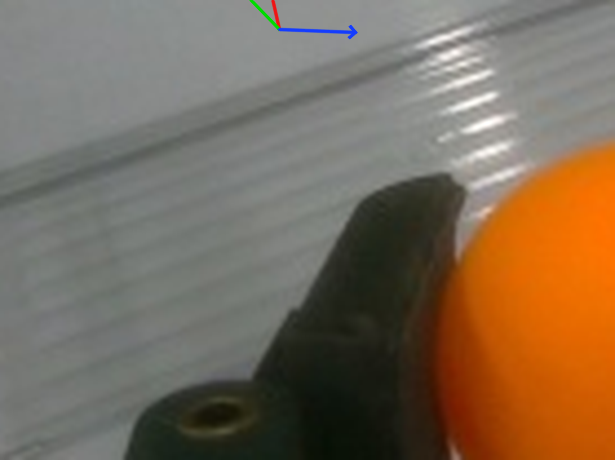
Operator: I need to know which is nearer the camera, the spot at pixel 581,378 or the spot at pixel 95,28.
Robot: The spot at pixel 581,378 is the nearer one.
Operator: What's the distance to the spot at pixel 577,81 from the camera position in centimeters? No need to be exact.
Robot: Its depth is about 20 cm.
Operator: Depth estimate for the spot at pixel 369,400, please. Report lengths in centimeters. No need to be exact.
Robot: Around 6 cm.
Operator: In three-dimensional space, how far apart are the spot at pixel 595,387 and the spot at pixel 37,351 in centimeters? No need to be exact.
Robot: 17 cm or so.
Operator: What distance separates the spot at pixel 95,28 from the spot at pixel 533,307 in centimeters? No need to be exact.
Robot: The distance is about 22 cm.
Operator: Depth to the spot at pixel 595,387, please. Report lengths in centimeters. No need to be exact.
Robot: It's 7 cm away.
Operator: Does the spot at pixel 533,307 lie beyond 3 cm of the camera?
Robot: yes
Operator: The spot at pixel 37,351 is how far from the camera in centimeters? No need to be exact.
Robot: About 22 cm.
